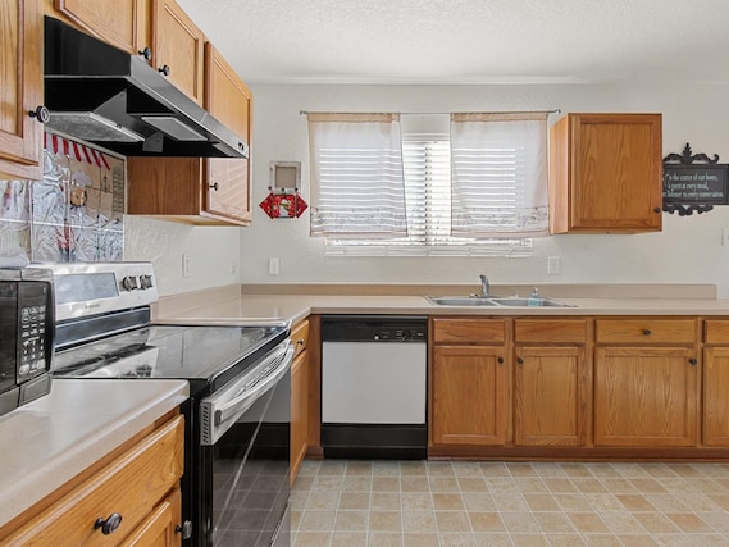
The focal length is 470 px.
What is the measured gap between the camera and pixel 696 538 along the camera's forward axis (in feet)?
6.10

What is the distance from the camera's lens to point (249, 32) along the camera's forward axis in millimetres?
2519

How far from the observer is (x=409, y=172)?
322 centimetres

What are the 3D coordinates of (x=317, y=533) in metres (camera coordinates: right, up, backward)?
(-0.19, -1.07, -1.94)

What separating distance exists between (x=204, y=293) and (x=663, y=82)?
3212mm

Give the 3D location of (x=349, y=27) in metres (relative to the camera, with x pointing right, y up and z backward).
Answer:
(-0.08, 1.27, -2.43)

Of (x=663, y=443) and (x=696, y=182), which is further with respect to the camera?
(x=696, y=182)

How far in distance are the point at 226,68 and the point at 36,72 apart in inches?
51.1

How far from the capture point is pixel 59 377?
3.61ft

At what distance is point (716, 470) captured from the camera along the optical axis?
2459 millimetres

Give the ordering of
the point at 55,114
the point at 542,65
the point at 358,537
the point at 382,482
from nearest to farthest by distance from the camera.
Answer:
1. the point at 55,114
2. the point at 358,537
3. the point at 382,482
4. the point at 542,65

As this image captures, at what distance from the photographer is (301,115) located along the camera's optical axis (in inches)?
127

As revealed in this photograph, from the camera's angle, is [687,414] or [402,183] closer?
[687,414]

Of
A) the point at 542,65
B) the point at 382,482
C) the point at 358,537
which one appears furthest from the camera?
the point at 542,65

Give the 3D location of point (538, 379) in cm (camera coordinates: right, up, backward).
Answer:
(95, -58, -253)

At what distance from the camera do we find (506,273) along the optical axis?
10.5ft

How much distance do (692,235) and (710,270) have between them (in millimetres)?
271

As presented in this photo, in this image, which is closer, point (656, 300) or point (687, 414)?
point (687, 414)

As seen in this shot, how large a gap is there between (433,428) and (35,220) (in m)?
2.03

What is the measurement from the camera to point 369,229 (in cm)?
316

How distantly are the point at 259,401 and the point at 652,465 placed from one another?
7.47 feet

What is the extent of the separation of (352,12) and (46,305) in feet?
6.55

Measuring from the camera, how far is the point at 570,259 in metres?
3.17
